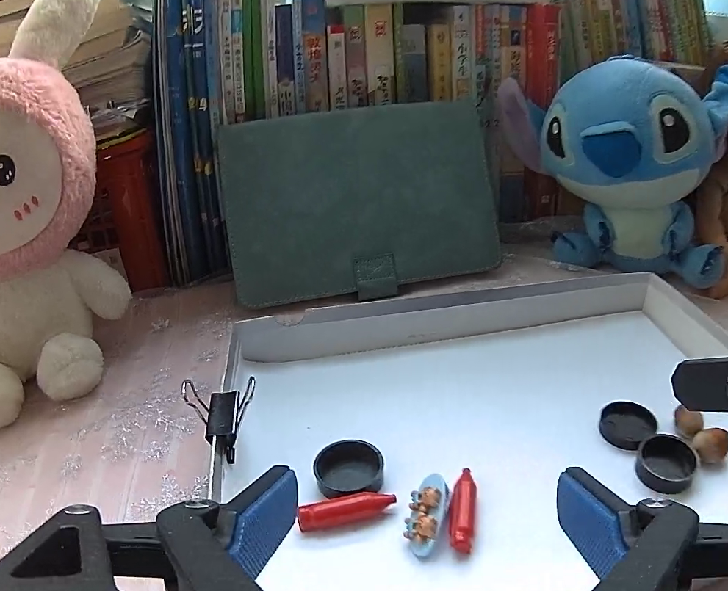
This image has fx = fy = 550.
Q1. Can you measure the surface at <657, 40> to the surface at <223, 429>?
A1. roughly 58.3 cm

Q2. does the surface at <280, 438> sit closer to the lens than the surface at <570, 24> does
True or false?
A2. true

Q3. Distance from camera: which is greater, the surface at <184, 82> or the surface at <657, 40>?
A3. the surface at <657, 40>

